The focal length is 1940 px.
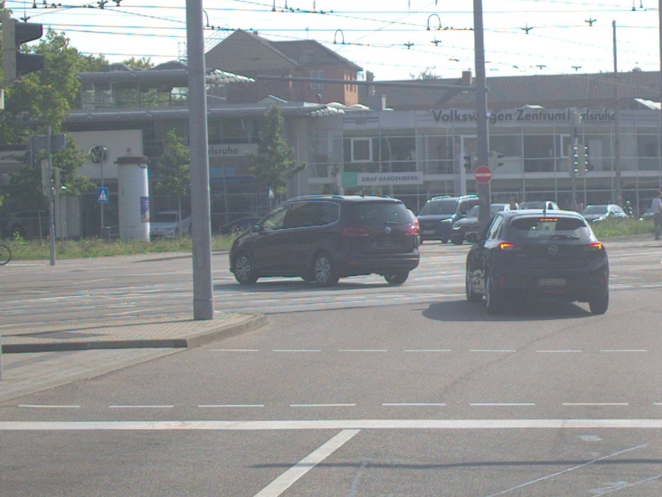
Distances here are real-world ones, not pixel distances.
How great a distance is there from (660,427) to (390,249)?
74.5 ft

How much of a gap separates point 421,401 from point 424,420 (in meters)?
1.33

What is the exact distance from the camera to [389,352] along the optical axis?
807 inches

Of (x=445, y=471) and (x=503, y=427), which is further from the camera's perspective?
(x=503, y=427)

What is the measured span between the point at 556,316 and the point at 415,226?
390 inches

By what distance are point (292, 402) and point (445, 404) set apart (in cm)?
121

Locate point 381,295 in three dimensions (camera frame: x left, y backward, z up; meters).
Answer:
(-0.82, -31.64, -0.76)

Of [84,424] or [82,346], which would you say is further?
[82,346]

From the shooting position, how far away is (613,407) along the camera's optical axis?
14.7 m

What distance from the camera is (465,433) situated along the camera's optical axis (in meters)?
13.1

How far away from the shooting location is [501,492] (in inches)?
408

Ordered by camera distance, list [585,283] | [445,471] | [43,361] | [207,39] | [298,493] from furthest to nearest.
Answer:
[585,283] → [207,39] → [43,361] → [445,471] → [298,493]

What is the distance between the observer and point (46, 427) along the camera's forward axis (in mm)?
13448

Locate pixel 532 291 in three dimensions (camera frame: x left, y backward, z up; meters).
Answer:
(-2.72, -26.13, -0.57)

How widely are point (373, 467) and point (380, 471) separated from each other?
133 mm

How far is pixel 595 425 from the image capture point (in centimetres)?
1348

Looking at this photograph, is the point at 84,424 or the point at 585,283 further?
the point at 585,283

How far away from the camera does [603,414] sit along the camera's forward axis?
1424cm

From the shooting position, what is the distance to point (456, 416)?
1405cm

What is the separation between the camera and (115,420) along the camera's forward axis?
13942 mm

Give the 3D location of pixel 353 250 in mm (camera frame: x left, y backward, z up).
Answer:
(-430, -36652, -35)

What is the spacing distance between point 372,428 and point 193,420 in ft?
4.70

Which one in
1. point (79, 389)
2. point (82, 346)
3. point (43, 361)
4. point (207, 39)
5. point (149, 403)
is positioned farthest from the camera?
point (207, 39)
